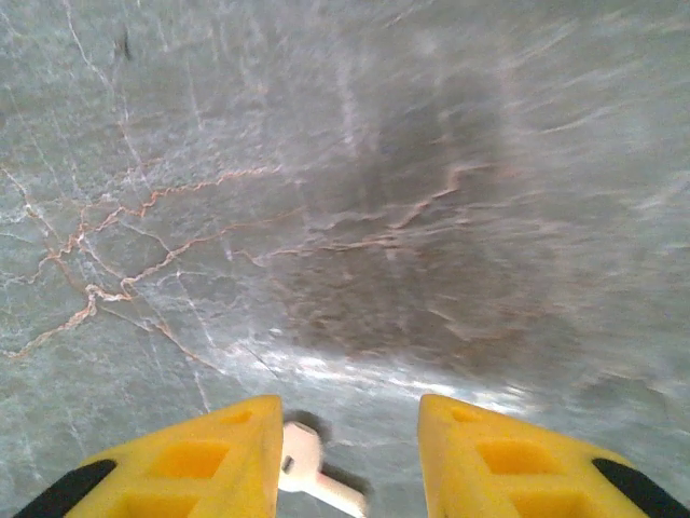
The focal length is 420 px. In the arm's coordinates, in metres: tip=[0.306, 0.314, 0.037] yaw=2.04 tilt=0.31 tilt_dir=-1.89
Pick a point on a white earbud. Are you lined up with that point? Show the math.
White earbud: at (308, 480)
Where the gripper would land: (366, 372)
Offset right in the image ≈ -0.014 m
Offset up in the image ≈ -0.031 m
Image right, in the arm's axes = (cos(yaw), sin(yaw)) = (cos(2.04), sin(2.04)) = (-0.452, 0.892)
Image up, in the arm's axes = (-sin(yaw), cos(yaw)) = (-0.892, -0.452)
Move = offset right × image right + offset up × image up = -0.014 × (-0.452, 0.892) + (-0.031) × (-0.892, -0.452) = (0.034, 0.002) m
Target = tip + move = (0.306, 0.314) + (0.034, 0.002) = (0.340, 0.316) m
Distance to move = √(0.034² + 0.002²) = 0.034 m
Lined up (within 0.02 m)? 0.034 ≥ 0.02, so no
